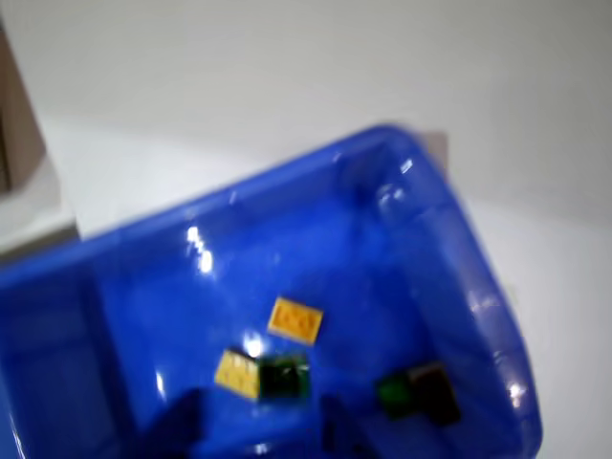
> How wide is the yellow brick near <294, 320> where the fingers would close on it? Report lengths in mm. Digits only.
27
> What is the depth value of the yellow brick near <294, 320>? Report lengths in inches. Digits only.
7.4
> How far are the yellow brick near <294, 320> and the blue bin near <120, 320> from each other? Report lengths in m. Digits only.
0.107
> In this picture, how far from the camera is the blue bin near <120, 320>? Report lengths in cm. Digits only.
20.3
